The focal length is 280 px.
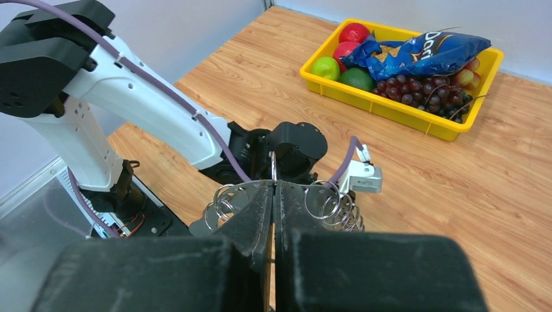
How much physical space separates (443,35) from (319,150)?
17.19 inches

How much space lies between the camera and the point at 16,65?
230mm

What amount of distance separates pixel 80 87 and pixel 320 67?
0.506 m

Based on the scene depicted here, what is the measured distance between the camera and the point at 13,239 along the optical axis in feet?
1.987

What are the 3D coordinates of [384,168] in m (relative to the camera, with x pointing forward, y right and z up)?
(0.552, 0.220, -0.028)

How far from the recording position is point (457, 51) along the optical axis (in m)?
0.508

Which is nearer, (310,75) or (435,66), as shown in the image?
(435,66)

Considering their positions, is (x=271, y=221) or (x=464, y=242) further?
(x=464, y=242)

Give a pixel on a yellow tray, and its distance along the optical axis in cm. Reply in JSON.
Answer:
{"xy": [390, 114], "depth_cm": 59.4}

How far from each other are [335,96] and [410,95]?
0.553 feet

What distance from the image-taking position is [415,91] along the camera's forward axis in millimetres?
543

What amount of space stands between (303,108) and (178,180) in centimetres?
33.5

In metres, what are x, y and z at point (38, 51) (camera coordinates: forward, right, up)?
(0.227, -0.192, 0.084)

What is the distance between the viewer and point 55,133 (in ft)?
1.110

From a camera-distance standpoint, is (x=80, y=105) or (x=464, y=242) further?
(x=464, y=242)

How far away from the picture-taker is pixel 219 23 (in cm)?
89.5

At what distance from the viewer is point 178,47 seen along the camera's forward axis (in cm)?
82.5

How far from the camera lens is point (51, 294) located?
31 millimetres

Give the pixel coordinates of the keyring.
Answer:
(217, 204)
